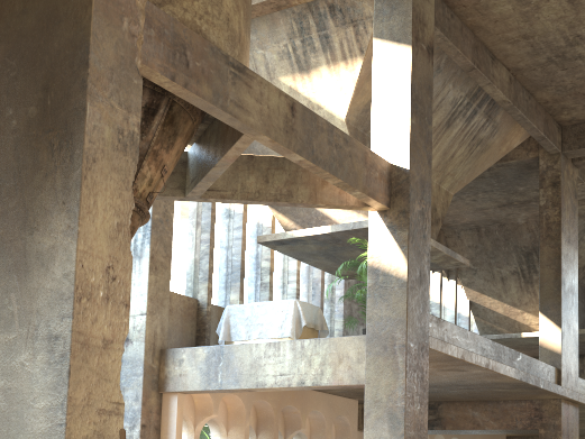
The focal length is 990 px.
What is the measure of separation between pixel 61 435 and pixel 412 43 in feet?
30.0

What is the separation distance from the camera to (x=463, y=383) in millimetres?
17475

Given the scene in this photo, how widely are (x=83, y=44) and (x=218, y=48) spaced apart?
3162 millimetres

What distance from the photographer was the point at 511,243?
25776mm

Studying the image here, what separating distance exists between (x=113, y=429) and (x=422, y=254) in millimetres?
7460

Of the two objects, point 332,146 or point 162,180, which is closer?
point 162,180

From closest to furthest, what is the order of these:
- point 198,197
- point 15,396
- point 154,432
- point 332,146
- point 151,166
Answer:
point 15,396
point 151,166
point 332,146
point 198,197
point 154,432

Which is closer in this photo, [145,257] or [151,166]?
[151,166]

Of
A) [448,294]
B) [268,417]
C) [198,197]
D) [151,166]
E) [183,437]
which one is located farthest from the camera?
[183,437]

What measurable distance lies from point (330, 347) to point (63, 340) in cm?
758

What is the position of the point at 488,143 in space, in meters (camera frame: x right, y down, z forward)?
(3.79, -1.43, 19.94)

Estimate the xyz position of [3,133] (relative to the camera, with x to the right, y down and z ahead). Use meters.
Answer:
(-2.33, -0.70, 8.03)

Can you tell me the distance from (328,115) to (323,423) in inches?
255

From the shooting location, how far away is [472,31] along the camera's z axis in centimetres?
1700

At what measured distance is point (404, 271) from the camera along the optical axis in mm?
13538

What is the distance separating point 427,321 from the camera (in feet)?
45.5

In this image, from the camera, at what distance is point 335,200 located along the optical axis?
13.8m

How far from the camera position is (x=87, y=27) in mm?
7779

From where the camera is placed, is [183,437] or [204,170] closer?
[204,170]

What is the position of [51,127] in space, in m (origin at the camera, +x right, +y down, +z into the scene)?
(-1.87, -0.71, 7.73)

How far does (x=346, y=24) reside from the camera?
16.0 meters

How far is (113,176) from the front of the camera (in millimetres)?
7724

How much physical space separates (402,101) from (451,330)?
357 cm
